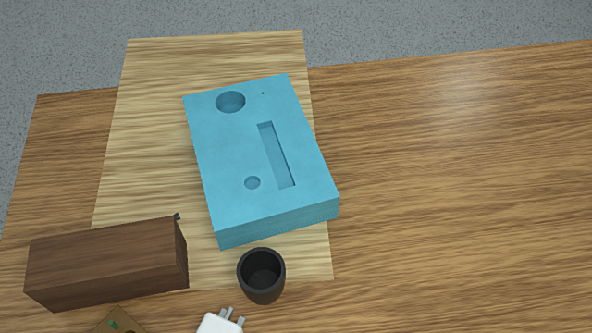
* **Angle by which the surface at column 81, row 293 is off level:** 90°
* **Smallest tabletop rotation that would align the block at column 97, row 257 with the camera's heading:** 80°
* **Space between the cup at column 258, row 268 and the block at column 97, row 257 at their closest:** 6.0 cm
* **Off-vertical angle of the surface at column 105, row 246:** 90°
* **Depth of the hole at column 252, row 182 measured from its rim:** 0.8 cm
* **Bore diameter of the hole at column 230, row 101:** 4.1 cm
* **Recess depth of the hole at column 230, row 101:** 2.7 cm
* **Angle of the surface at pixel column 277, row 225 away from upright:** 0°
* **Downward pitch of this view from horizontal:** 55°
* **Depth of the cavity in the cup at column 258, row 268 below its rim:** 4.5 cm
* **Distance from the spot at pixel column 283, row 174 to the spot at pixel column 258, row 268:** 11.8 cm
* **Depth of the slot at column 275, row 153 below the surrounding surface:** 1.2 cm
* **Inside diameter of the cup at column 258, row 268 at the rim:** 4.3 cm
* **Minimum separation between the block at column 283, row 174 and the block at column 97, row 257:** 3.7 cm
